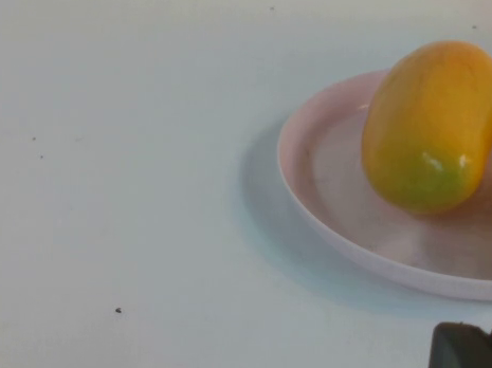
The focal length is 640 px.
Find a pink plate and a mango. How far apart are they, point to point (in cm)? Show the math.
Pink plate: pixel (452, 254), depth: about 30.6 cm
Mango: pixel (437, 105), depth: about 28.9 cm
Difference across the image: about 6.8 cm
Depth difference = 30.6 - 28.9 = 1.7 cm
Straight-line distance = sqrt(difference across the image^2 + depth difference^2) = sqrt(6.8^2 + 1.7^2) = 7.0 cm
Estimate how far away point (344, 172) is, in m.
0.355
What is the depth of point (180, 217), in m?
0.335
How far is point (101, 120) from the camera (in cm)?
40.7
